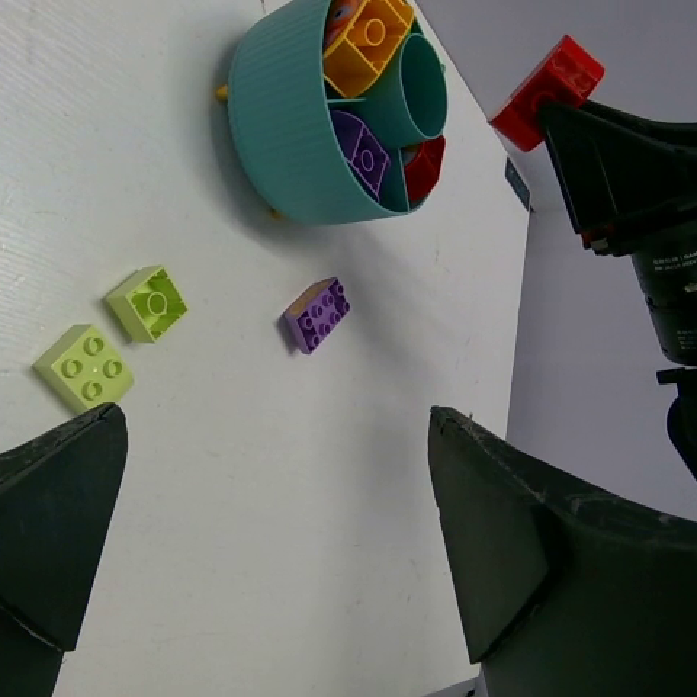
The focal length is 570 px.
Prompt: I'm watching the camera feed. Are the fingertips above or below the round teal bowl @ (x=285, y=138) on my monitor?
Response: Below

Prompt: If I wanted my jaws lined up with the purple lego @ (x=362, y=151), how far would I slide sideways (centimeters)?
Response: Right by 4.4 centimeters

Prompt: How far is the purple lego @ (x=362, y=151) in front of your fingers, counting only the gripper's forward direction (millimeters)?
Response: Approx. 234 millimeters

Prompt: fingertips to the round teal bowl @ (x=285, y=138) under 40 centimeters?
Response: Yes

